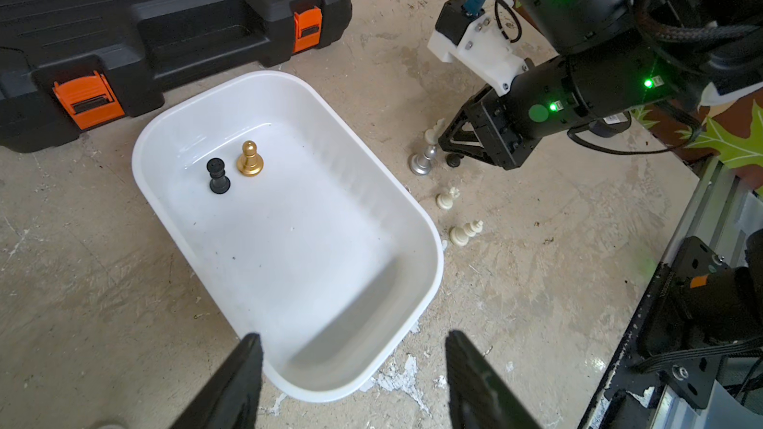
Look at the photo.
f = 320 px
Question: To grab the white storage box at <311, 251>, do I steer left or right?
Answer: left

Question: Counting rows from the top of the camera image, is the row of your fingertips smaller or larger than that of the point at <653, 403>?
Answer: smaller

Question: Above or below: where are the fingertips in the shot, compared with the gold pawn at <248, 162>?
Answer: below

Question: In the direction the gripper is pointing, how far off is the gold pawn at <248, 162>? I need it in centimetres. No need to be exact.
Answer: 22 cm

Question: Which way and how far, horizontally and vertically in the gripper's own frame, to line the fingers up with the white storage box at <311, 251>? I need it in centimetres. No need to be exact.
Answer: left 4 cm and down 11 cm

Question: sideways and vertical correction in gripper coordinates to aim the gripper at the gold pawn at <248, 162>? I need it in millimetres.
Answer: left 107 mm and down 49 mm

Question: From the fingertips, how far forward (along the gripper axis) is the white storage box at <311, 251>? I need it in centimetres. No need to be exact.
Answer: 17 cm

